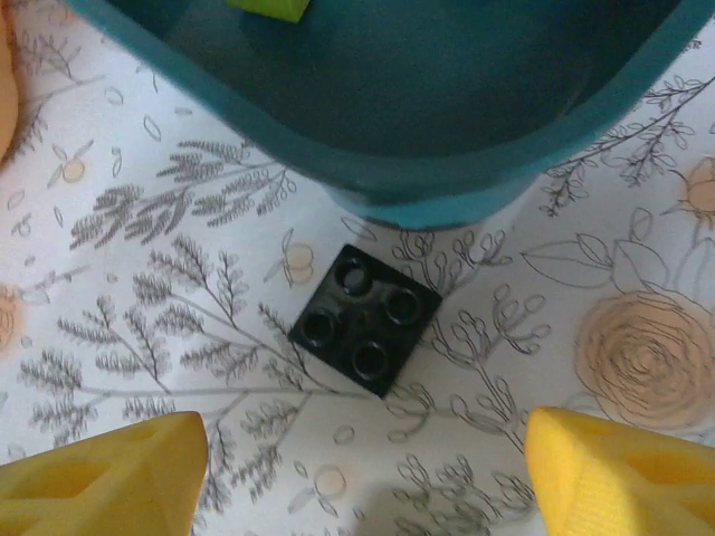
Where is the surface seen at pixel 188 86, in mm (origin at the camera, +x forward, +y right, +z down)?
(85, -34, -36)

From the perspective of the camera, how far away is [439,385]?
12.8 cm

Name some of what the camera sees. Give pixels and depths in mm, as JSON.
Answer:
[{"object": "black four-stud brick", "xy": [363, 321], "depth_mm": 116}]

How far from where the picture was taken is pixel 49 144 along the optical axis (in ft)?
0.563

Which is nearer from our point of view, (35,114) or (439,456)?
(439,456)

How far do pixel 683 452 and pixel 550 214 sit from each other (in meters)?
0.080

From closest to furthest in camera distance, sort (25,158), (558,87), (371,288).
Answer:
(371,288)
(558,87)
(25,158)

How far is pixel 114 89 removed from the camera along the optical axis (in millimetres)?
173

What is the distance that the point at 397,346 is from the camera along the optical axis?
0.113 metres

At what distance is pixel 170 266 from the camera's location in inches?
5.94

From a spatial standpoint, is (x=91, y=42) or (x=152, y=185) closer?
(x=152, y=185)

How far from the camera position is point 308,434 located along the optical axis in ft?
0.429

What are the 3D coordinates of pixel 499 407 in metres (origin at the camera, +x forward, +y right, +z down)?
(0.124, 0.040, 0.040)

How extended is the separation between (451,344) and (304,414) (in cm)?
4.9

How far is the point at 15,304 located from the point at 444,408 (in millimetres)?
156

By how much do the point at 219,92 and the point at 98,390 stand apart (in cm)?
11.4

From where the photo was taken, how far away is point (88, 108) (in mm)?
173

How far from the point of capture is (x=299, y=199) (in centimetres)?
14.9
